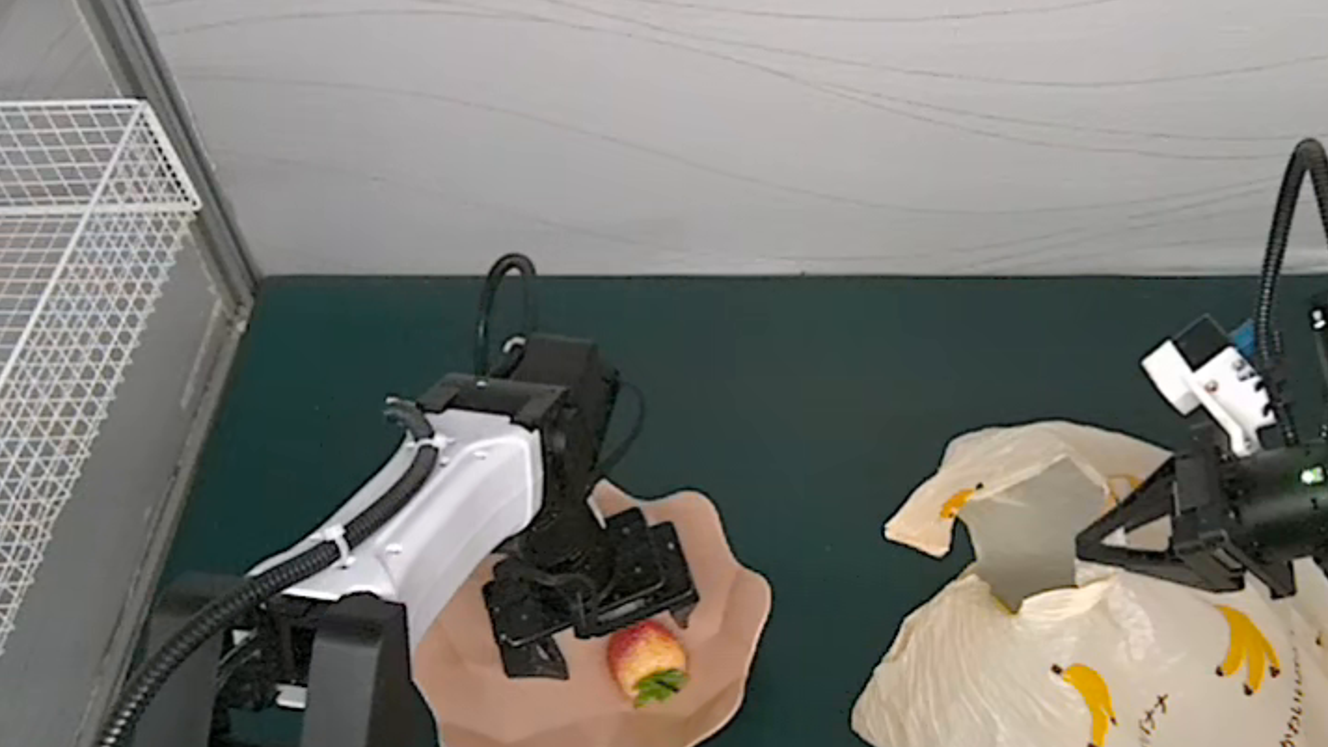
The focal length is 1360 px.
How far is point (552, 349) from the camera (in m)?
0.811
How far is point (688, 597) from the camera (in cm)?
85.7
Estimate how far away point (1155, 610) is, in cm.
76.4
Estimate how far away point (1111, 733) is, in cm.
72.8
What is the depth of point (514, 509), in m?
0.663
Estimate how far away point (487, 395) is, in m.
0.722
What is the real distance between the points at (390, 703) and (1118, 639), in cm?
40.5
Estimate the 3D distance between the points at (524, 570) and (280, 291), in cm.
59.2
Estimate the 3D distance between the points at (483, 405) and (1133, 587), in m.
0.367
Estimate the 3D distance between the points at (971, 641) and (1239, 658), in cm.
16.1
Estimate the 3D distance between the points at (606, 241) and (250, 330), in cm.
32.7
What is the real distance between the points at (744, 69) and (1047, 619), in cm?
57.8
